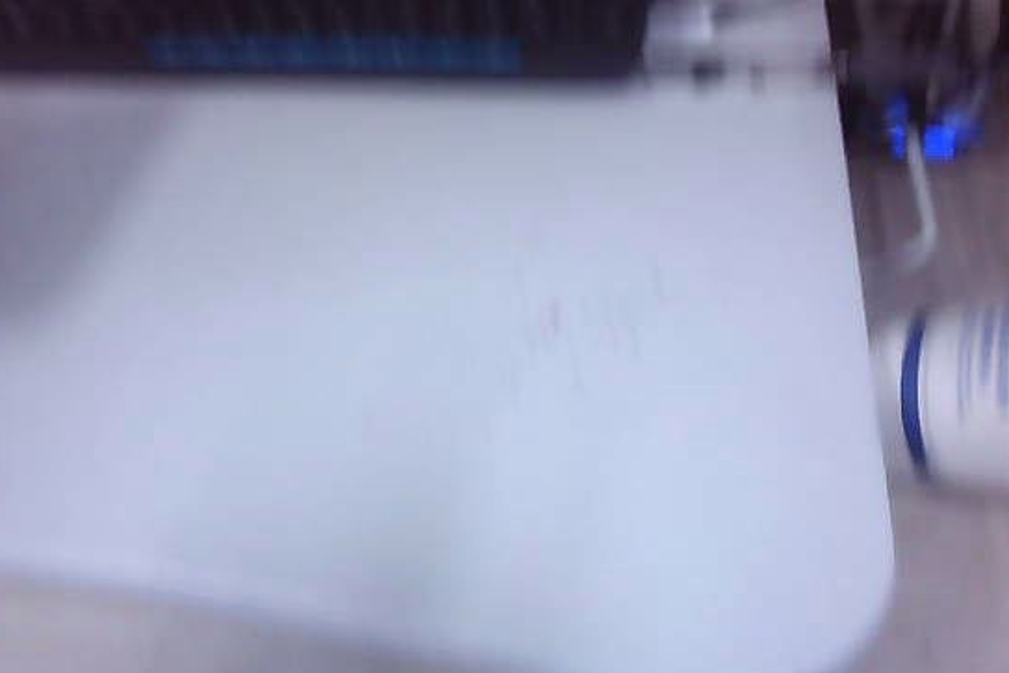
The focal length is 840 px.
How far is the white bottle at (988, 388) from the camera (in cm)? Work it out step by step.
Physical span ≈ 5.8 cm
Opposite edges: (988, 301), (988, 490)
Span in the image = 490 - 301 = 189 px
Depth = focal length · physical span / span in the image = 840 · 5.8 / 189 = 25.8 cm
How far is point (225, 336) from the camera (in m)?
0.298
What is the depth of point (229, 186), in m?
0.356
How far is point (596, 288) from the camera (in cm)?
29.4
